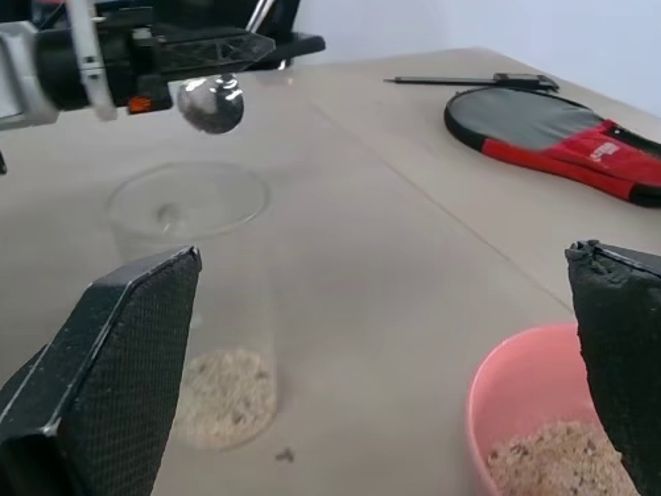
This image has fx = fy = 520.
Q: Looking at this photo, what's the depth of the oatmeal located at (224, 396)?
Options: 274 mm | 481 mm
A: 274 mm
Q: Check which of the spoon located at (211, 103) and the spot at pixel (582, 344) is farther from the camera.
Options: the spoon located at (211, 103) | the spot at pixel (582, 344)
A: the spoon located at (211, 103)
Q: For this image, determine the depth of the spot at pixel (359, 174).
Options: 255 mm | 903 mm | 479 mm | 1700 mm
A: 479 mm
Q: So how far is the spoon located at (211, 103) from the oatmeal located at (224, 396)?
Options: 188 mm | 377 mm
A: 188 mm
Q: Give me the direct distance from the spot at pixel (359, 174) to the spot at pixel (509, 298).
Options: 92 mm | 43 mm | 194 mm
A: 194 mm
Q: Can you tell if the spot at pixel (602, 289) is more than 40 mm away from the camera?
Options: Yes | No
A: Yes
